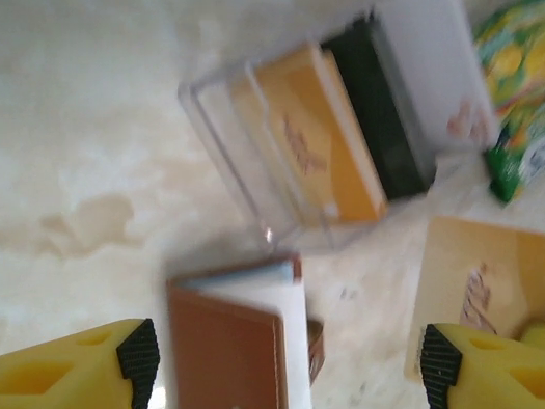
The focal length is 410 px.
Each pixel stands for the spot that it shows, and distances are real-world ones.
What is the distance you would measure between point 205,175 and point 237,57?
67 millimetres

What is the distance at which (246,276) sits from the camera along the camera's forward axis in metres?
0.210

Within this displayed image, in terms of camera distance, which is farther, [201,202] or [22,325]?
[201,202]

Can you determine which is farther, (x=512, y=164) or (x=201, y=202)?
(x=512, y=164)

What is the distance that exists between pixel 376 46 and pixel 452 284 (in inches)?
4.52

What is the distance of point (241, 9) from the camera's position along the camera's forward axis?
0.220 meters

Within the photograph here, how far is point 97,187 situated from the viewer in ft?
0.634

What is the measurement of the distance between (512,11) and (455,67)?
0.529 ft

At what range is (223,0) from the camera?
8.46 inches

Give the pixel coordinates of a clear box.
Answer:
[232,127]

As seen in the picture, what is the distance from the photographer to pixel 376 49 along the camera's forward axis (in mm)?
183

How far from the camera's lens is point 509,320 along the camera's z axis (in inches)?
6.91

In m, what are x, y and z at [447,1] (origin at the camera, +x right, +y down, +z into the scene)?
(0.082, -0.095, 0.185)

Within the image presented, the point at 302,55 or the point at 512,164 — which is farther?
the point at 512,164

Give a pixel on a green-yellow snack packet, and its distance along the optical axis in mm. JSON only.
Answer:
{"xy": [533, 75], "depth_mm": 308}

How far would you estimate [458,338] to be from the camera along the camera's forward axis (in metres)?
0.079

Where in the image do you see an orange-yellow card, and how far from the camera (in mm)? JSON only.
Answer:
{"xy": [485, 288], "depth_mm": 178}

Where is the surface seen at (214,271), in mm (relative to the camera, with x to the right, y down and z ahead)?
(-31, 36, 225)

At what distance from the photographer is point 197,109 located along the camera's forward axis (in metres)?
0.213

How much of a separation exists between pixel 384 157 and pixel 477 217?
0.584 feet
